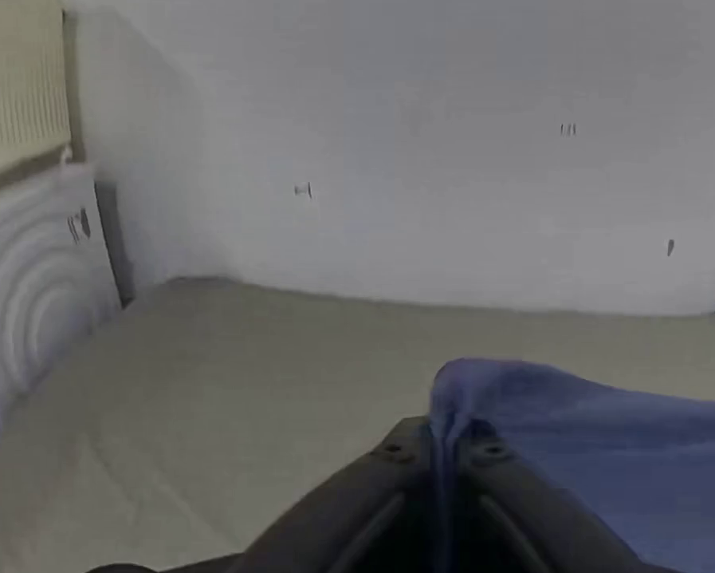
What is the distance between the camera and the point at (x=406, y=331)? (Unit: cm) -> 104.9 cm
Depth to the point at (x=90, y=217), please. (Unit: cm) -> 113.2 cm
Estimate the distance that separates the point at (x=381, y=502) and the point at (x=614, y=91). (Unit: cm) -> 108.5 cm
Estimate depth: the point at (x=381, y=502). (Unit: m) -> 0.080 m
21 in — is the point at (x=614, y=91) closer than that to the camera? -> no
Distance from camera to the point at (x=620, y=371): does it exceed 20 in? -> yes
